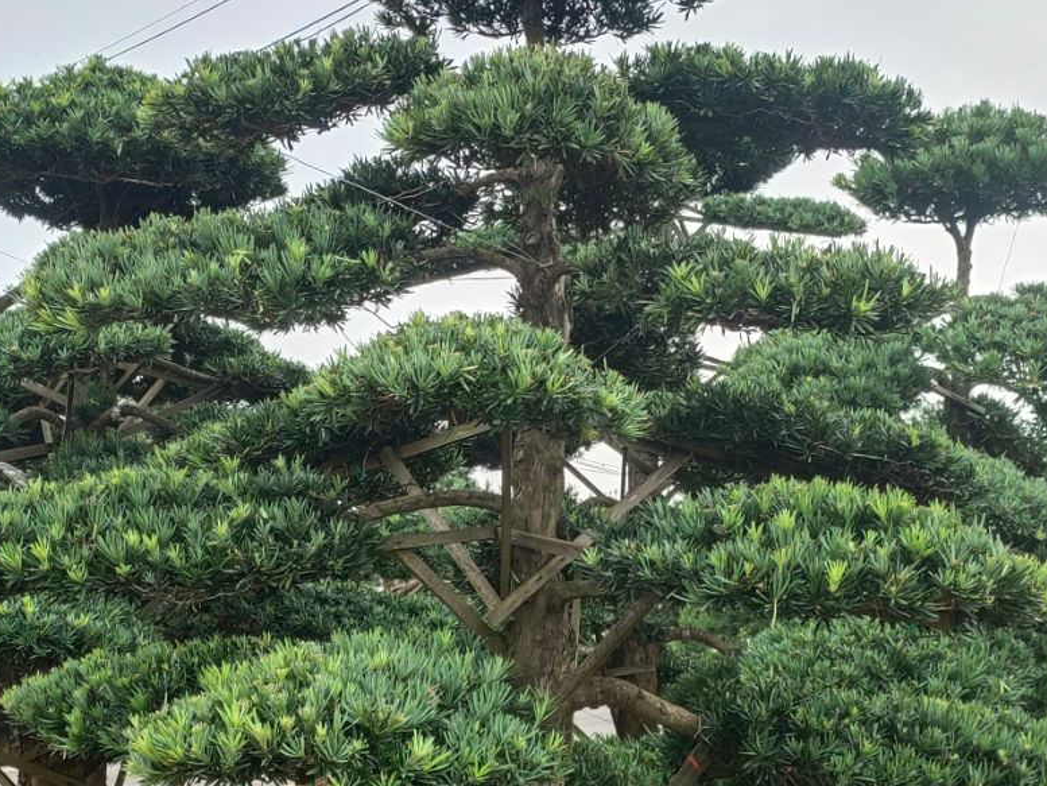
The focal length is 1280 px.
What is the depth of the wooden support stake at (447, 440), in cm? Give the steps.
Endpoints: (397, 454), (484, 424)
Physical size: about 31.5 cm
Size in pixels = sqrt((484 - 397)^2 + (454 - 424)^2) = 92 px
Distance from the camera = focal length * physical size / size in pixels = 1280 * 31.5 / 92 = 438.3 cm
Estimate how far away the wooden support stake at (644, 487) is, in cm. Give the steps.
Endpoints: (612, 523), (680, 457)
Physical size: about 34.7 cm
Size in pixels = sqrt((680 - 612)^2 + (523 - 457)^2) = 95 px
Distance from the camera = focal length * physical size / size in pixels = 1280 * 34.7 / 95 = 467.5 cm
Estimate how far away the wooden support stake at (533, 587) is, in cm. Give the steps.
Endpoints: (490, 626), (576, 540)
Physical size: about 42.4 cm
Size in pixels = sqrt((576 - 490)^2 + (626 - 540)^2) = 122 px
Distance from the camera = focal length * physical size / size in pixels = 1280 * 42.4 / 122 = 444.9 cm
